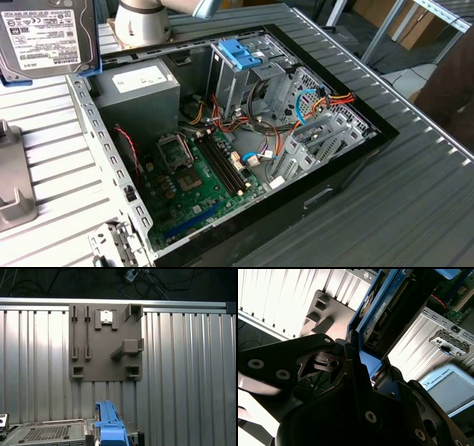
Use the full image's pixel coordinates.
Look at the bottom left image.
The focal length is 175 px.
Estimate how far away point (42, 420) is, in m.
0.47
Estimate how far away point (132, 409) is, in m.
0.50
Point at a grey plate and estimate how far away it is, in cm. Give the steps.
Pixel: (106, 342)
Opposite edges: (106, 304), (106, 380)
Apparent size = 380 - 304 = 76 px
Actual size ≈ 21.6 cm
Distance from the camera = focal length × actual size / apparent size = 175 × 21.6 / 76 = 49.7 cm
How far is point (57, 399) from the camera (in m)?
0.48
